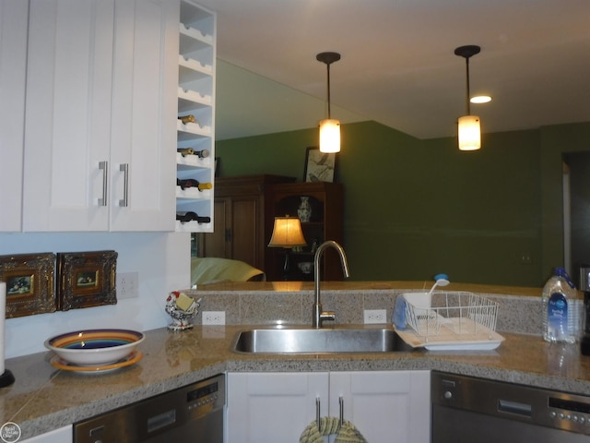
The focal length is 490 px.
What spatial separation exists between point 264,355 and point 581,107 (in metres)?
3.57

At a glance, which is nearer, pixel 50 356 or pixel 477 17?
pixel 50 356

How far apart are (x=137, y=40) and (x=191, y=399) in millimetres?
1241

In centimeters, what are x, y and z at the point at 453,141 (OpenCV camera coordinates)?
(165, -83, 508)

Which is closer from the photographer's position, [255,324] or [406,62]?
[255,324]

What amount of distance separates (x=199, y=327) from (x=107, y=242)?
1.82ft

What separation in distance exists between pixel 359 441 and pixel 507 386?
56 cm

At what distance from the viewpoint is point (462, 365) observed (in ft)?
5.31

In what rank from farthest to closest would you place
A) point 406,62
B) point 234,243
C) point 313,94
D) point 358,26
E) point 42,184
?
point 234,243, point 313,94, point 406,62, point 358,26, point 42,184

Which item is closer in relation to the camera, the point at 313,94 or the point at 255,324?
the point at 255,324

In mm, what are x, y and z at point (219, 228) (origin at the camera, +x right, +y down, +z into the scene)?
(-949, 87, 6145)

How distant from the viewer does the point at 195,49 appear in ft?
7.07

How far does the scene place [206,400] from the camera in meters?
1.57

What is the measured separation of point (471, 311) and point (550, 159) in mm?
3084

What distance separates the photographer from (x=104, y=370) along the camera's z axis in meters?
1.49

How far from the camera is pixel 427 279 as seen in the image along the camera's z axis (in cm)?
521

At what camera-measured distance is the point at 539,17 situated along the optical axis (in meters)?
2.22

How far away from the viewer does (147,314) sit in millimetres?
2092

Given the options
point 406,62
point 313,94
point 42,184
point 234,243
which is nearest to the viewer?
point 42,184

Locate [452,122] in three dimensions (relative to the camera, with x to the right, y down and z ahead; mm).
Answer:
(1438, -907, 4449)

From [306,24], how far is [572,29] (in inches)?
51.1

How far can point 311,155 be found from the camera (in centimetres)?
595

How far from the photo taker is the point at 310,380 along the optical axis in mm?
1659
